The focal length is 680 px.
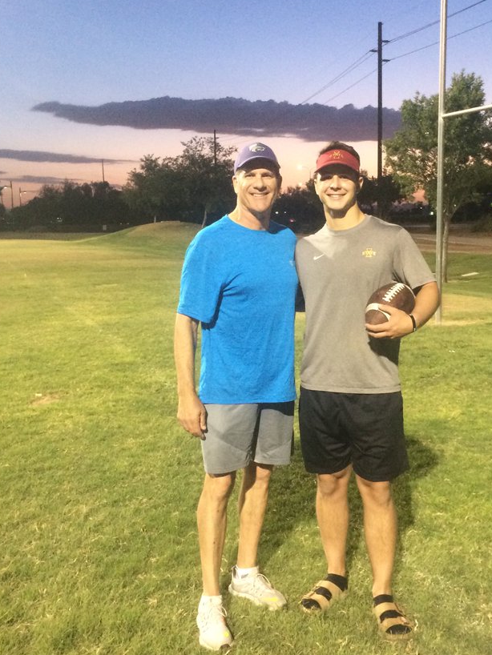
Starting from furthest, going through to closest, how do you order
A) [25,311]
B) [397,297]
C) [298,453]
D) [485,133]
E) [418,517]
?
[485,133] → [25,311] → [298,453] → [418,517] → [397,297]

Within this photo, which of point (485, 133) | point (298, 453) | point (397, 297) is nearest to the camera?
point (397, 297)

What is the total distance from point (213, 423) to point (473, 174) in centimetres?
2120

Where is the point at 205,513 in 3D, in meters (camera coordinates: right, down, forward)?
(-0.19, 0.88, 3.24)

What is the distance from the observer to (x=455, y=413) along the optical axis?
664cm

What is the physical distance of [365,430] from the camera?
313 centimetres

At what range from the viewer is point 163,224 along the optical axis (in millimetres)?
53048

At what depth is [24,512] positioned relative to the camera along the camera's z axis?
4.69m

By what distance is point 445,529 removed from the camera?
4.25 m

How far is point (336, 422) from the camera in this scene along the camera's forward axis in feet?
10.5

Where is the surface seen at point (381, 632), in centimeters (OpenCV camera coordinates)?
(63, 142, 316)

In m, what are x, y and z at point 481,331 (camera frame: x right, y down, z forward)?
(3.88, 0.07, 10.95)

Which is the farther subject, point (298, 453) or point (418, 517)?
point (298, 453)

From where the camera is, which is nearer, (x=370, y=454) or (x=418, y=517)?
(x=370, y=454)

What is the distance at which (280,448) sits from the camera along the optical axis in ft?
10.8

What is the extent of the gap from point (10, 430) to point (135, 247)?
106 ft

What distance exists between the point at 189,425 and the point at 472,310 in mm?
11670

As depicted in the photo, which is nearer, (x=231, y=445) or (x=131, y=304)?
(x=231, y=445)

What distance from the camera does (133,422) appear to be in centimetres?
669

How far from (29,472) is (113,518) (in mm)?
1232

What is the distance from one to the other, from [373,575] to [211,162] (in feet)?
211

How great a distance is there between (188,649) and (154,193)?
6552 centimetres

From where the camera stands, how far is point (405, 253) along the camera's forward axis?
3.04 meters
